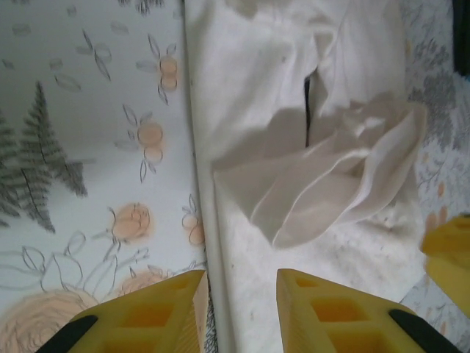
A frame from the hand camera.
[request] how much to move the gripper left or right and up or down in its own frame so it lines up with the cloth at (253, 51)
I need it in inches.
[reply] right: 0.3 in, up: 2.6 in
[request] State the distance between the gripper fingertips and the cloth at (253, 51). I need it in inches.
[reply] about 5.4 in
